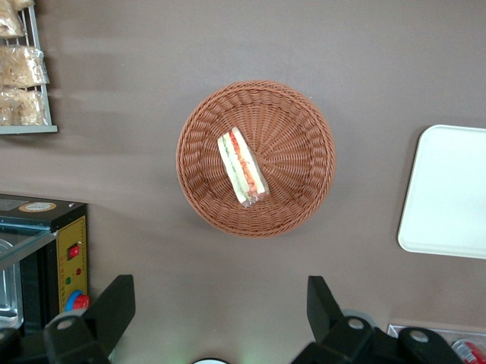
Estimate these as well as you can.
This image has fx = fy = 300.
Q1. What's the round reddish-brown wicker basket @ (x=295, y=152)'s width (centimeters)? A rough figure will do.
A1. The real-world width of the round reddish-brown wicker basket @ (x=295, y=152) is close to 29 centimeters.

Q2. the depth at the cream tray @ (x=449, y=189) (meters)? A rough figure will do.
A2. The camera sees the cream tray @ (x=449, y=189) at a depth of 0.60 meters.

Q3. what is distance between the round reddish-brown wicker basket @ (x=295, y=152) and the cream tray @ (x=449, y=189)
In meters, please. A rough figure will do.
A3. distance from the round reddish-brown wicker basket @ (x=295, y=152) to the cream tray @ (x=449, y=189) is roughly 0.33 meters

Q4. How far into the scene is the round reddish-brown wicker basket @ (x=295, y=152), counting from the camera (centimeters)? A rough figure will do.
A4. From the viewpoint of this photo, the round reddish-brown wicker basket @ (x=295, y=152) is 58 centimeters away.

